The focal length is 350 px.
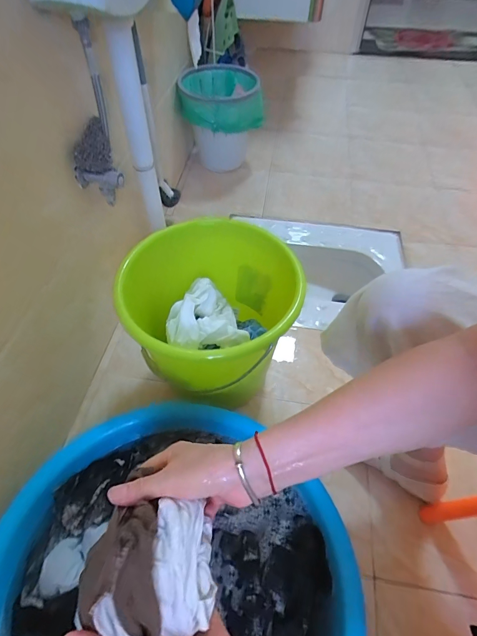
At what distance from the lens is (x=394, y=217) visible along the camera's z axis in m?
1.148

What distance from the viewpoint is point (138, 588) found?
0.252 metres

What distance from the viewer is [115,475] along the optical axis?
0.543 m

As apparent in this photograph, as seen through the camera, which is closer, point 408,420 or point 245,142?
point 408,420

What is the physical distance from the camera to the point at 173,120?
3.805 ft

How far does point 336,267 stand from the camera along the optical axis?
112.2 centimetres

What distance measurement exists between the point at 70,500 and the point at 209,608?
0.347m

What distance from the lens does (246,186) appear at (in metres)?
1.205

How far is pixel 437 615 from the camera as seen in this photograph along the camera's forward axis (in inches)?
22.10

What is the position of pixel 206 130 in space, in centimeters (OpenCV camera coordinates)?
(-10.1, -59.9, 111.2)

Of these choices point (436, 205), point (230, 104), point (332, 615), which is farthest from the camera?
point (436, 205)

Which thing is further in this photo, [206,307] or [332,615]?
[206,307]

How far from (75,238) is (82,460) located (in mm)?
421

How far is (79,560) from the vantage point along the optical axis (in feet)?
1.589

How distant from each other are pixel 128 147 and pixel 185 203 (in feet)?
1.393

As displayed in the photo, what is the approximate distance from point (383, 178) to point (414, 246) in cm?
36.3

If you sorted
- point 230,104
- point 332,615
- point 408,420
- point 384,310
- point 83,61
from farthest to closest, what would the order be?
point 230,104 → point 83,61 → point 332,615 → point 384,310 → point 408,420

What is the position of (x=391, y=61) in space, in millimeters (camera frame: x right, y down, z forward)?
(788, -1318, 1792)

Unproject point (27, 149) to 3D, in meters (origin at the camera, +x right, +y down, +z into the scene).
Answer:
(-0.361, -0.287, 0.595)

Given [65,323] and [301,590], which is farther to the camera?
[65,323]

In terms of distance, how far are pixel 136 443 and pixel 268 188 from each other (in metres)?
0.958

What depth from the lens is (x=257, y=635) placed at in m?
0.443

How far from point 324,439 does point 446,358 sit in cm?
12.2
